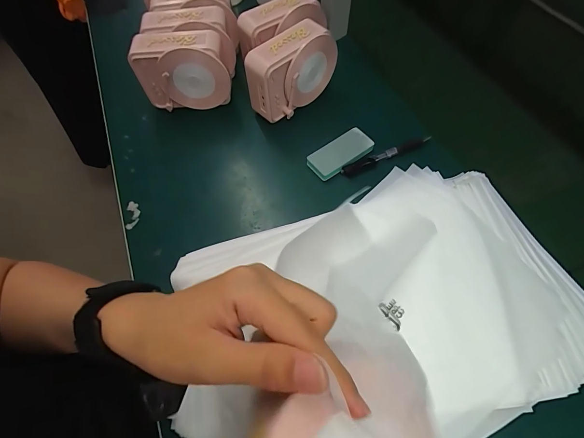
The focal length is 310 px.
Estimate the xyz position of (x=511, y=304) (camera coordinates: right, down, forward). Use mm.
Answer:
(204, 80, 287)

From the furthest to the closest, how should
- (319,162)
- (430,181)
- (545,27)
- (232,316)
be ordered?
(545,27) > (319,162) > (430,181) > (232,316)

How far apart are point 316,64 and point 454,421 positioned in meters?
0.439

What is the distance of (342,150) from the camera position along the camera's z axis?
428 millimetres

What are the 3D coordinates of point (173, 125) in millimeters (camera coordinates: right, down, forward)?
(-193, -152, 504)

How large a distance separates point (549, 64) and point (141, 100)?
37.51 inches

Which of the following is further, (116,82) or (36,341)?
(116,82)

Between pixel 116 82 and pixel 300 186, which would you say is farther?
pixel 116 82

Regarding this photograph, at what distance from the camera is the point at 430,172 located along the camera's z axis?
339 mm

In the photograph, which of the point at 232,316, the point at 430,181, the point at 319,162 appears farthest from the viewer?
the point at 319,162

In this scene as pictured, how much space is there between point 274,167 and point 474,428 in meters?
0.358

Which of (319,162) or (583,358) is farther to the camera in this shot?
(319,162)

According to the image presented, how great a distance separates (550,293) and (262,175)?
351 mm

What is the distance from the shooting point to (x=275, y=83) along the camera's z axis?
415mm

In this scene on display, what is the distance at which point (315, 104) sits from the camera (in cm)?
50.6

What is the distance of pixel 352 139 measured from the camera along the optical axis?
43.3 cm

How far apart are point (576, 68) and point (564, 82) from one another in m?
0.029

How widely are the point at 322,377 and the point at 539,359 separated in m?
0.245

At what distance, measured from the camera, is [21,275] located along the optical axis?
272mm

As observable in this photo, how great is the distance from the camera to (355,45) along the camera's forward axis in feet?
1.813

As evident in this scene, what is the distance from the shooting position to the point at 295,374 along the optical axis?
0.449 ft

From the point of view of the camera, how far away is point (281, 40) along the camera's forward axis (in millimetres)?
419

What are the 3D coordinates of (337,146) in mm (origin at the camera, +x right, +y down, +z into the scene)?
(63, -101, 432)
